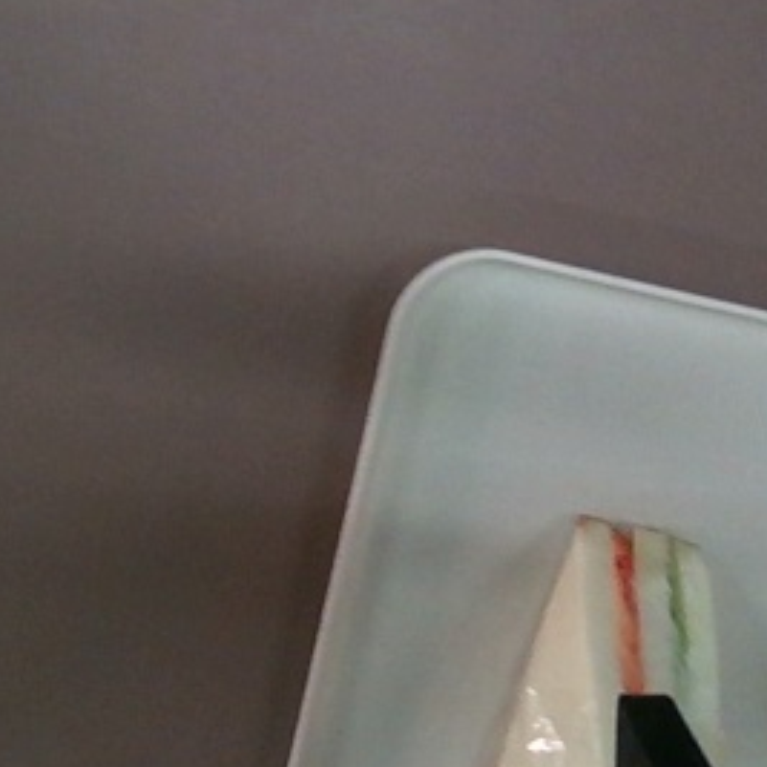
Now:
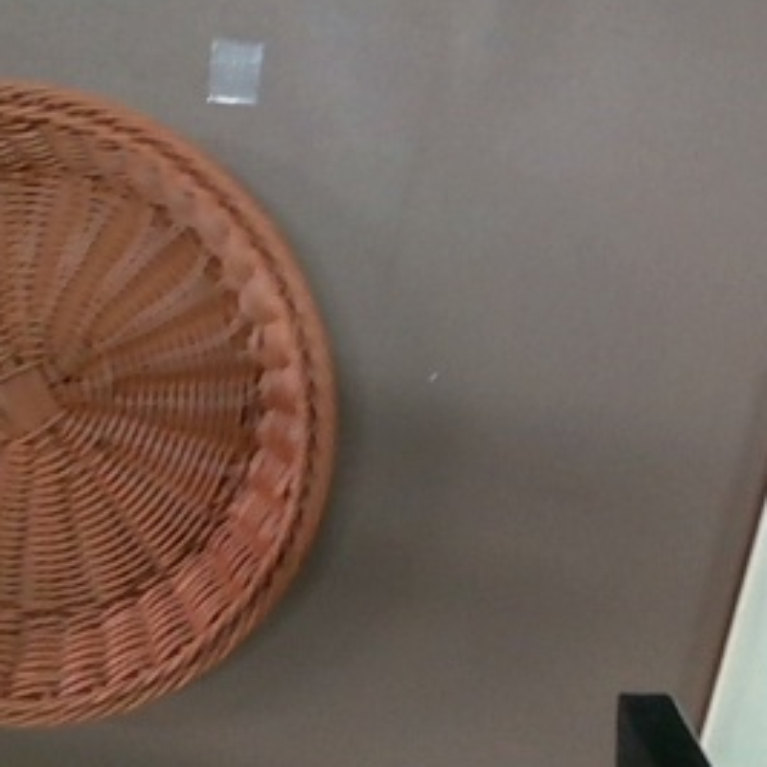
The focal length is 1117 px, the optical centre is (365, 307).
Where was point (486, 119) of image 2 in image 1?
out of view
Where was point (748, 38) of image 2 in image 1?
out of view
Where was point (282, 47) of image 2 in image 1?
out of view
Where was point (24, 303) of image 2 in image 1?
out of view
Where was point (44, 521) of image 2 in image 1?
out of view
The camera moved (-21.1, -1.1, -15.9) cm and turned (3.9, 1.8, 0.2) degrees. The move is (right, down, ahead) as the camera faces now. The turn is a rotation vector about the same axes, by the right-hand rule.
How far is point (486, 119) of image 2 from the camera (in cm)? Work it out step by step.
Same point in image 1: out of view, so can't triangulate
Depth by eye ≈ 53.8 cm
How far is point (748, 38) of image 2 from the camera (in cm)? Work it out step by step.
Same point in image 1: out of view, so can't triangulate
Depth by eye ≈ 53.3 cm
